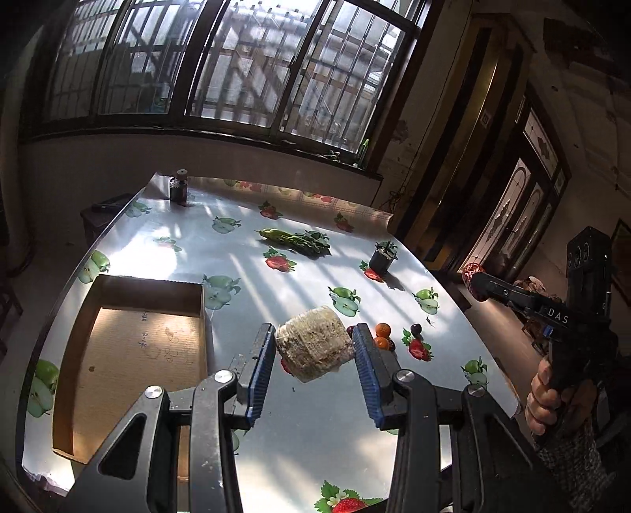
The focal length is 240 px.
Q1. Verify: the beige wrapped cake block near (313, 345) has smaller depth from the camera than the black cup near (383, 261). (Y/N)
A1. Y

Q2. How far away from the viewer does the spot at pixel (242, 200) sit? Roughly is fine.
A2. 75 cm

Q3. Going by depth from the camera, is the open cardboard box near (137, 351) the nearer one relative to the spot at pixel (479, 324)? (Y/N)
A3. Y

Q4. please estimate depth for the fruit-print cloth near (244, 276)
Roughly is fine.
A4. 48 cm

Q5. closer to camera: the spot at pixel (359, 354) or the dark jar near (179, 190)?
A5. the spot at pixel (359, 354)

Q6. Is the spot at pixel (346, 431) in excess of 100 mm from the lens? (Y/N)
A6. Y

